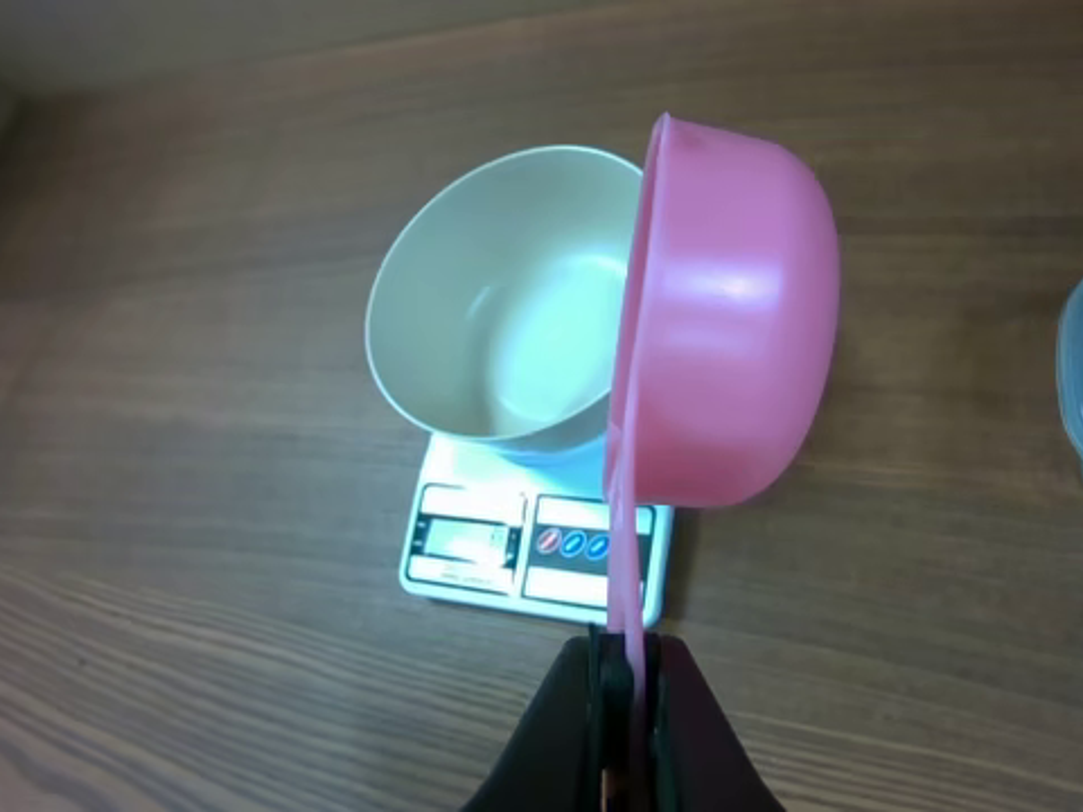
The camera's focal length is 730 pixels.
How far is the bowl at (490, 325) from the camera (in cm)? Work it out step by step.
Physical span ≈ 15.5 cm
Opposite edges: (476, 440), (516, 154)
Span in the image = √((516 − 476)² + (440 − 154)²) = 289 px
Distance from the camera = focal length × physical span / span in the image = 730 × 15.5 / 289 = 39.2 cm
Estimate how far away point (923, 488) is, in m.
0.36
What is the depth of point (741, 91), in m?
0.50
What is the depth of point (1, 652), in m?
0.50
